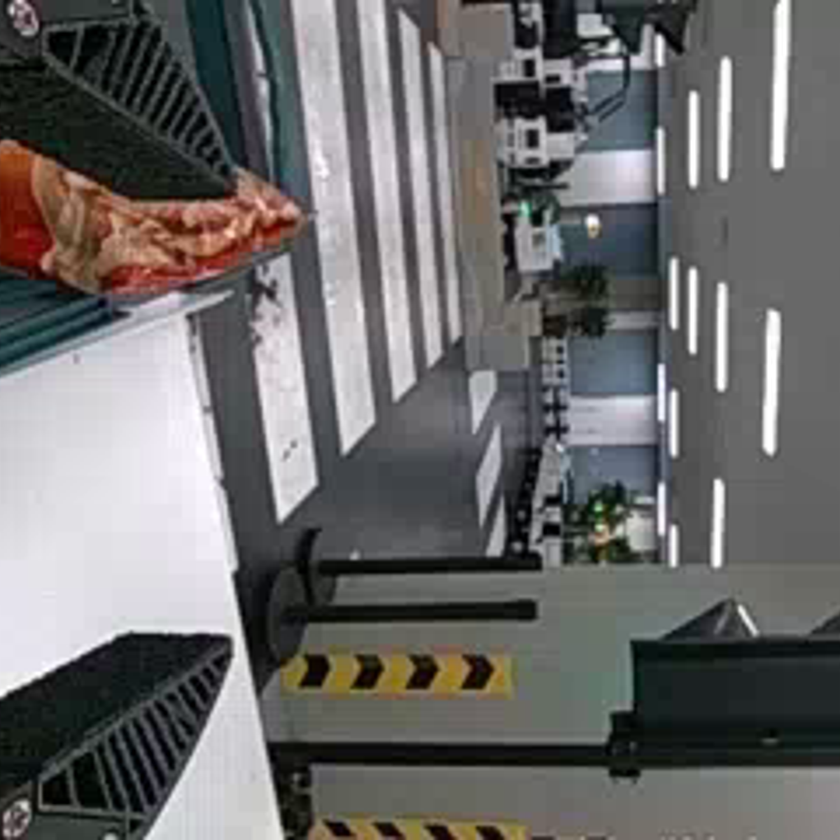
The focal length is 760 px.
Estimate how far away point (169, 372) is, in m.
0.603
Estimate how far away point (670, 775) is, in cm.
259.2
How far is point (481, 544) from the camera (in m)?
7.424
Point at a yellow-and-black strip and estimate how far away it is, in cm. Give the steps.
Position in the image: (379, 673)
Edge pixels: (285, 675), (512, 675)
Span in pixels = 512 - 285 = 227 px
True span ≈ 78.2 cm
Depth = focal length × true span / span in pixels = 760 × 78.2 / 227 = 261.8 cm
